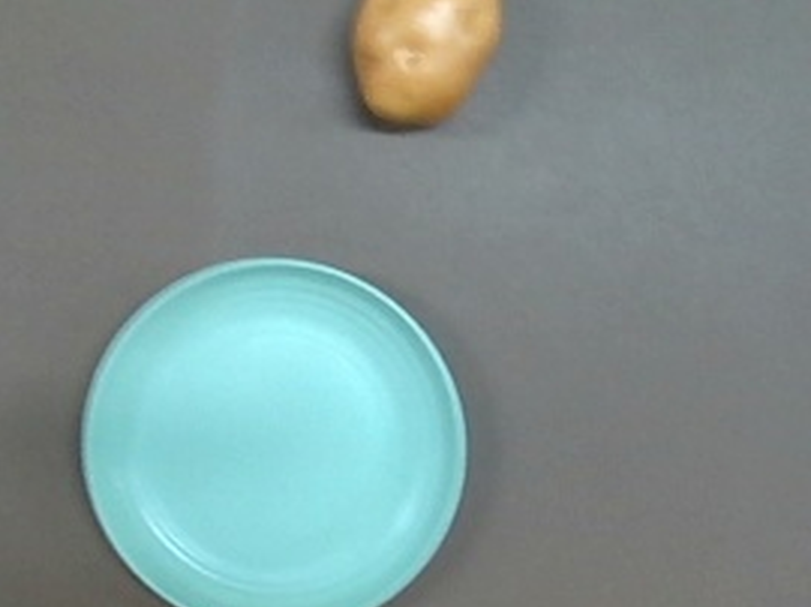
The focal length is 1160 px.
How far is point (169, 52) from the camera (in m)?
0.590
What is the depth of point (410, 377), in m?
0.605
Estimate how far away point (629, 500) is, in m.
0.630
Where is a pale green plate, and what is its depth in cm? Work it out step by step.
Position in the image: (277, 431)
Edge pixels: (82, 446), (464, 446)
Apparent size = 464 - 82 = 382 px
Actual size: about 19.9 cm
Depth = focal length * actual size / apparent size = 1160 * 19.9 / 382 = 60.4 cm
